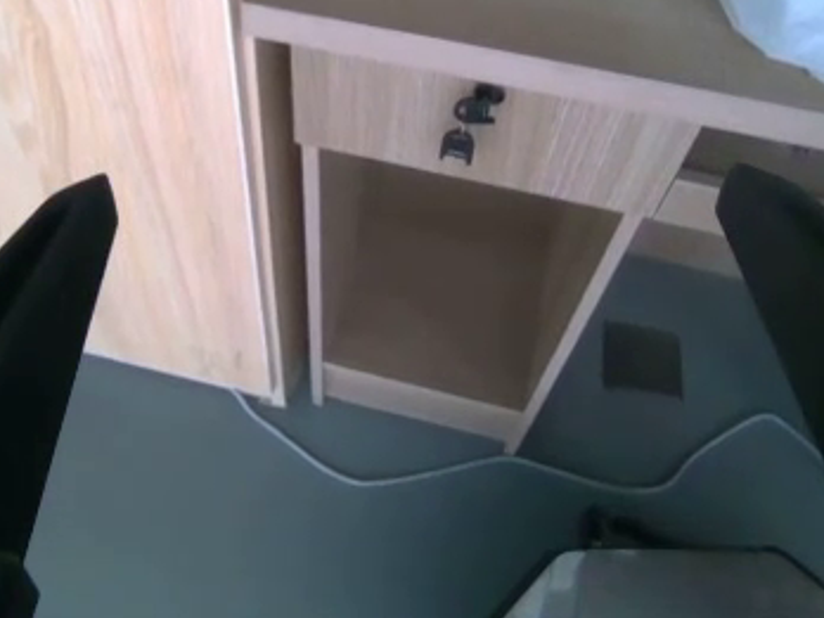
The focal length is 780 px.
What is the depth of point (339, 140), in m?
0.63
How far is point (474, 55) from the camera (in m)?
0.52
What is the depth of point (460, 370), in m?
1.01
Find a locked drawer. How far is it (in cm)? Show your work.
Location: (574, 152)
Edges: (295, 95), (675, 171)
Apparent size = sqrt((675 - 295)^2 + (171 - 95)^2) = 388 px
True size ≈ 29.3 cm
Depth = focal length * true size / apparent size = 780 * 29.3 / 388 = 58.9 cm
